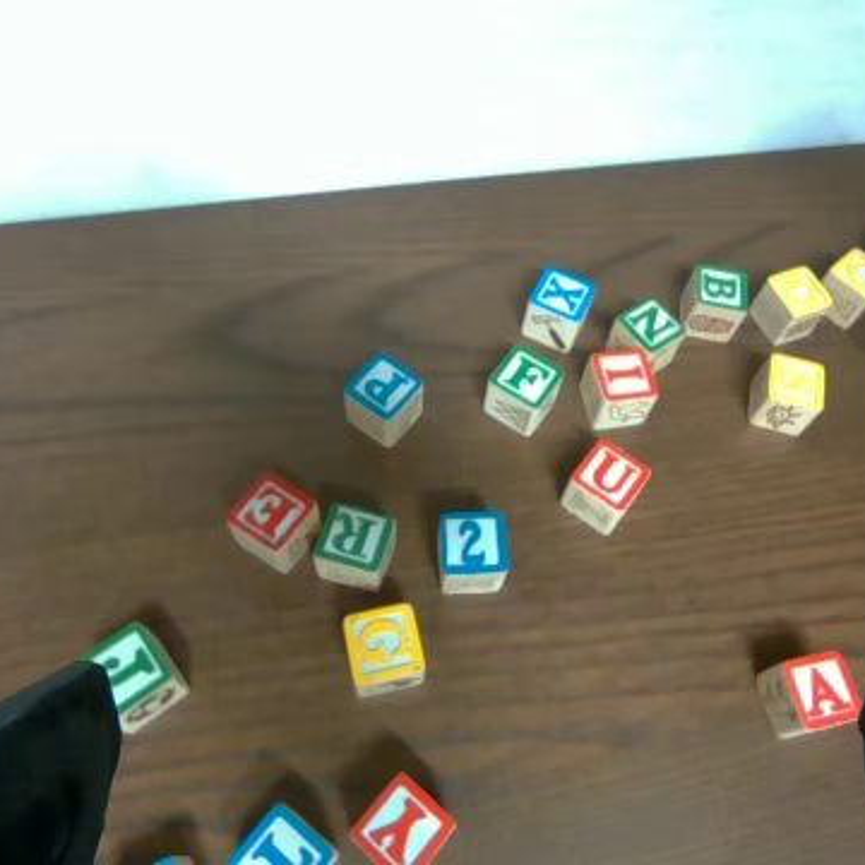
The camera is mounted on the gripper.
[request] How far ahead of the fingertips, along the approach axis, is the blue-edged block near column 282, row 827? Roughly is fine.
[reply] around 0.13 m
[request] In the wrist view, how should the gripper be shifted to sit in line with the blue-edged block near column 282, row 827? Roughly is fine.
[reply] left 0.08 m / down 0.19 m
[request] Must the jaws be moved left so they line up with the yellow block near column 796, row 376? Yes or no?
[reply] no
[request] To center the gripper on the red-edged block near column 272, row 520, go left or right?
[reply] left
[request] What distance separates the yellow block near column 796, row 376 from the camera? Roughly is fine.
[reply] around 0.42 m
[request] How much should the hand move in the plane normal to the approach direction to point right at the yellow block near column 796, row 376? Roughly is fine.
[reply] right 0.17 m / down 0.08 m
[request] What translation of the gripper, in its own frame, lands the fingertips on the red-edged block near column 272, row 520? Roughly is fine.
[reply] left 0.09 m / down 0.12 m / forward 0.23 m
